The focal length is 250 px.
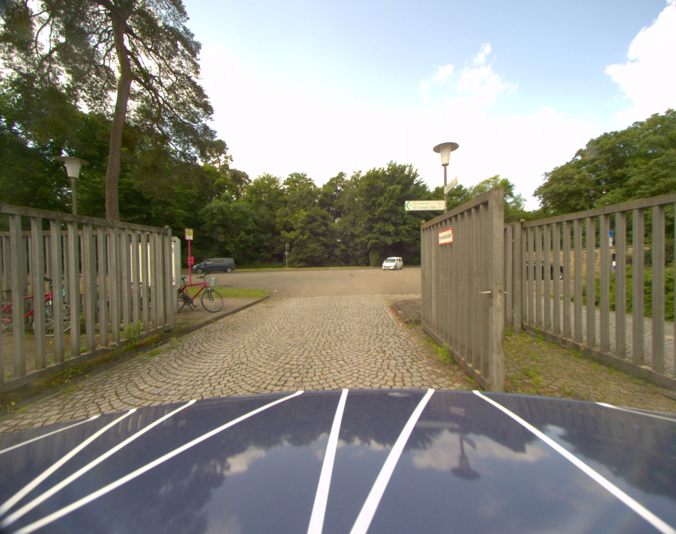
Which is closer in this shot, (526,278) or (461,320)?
(461,320)

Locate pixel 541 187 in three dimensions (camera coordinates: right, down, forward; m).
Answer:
(33.58, -13.14, 40.52)

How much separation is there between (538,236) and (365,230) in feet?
145

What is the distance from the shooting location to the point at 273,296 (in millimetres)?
12657

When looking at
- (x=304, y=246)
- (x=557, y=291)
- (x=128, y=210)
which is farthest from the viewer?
(x=304, y=246)

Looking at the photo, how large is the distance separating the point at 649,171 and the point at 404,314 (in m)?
36.1

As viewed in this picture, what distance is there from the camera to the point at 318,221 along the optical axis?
4720 cm

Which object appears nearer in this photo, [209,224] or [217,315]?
[217,315]

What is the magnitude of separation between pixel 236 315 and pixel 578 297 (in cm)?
842

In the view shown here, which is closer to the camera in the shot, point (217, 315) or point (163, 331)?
point (163, 331)

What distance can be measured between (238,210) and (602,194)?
170ft

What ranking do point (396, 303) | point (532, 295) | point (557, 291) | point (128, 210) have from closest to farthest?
point (557, 291) → point (532, 295) → point (396, 303) → point (128, 210)

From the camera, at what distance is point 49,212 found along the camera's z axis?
27970 mm

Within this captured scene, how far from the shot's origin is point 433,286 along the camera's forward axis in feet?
14.5

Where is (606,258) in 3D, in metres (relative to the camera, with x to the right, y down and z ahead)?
(3.58, -0.11, 3.27)

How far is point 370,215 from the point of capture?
4453 centimetres

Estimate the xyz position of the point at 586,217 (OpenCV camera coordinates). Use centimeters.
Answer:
(3433, -687, 3385)

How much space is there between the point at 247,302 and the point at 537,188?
4959cm

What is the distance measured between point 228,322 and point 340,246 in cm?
4197

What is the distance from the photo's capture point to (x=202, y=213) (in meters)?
36.3

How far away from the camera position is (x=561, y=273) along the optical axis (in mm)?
4084

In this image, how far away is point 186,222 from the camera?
134 feet

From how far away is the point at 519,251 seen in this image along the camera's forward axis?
190 inches
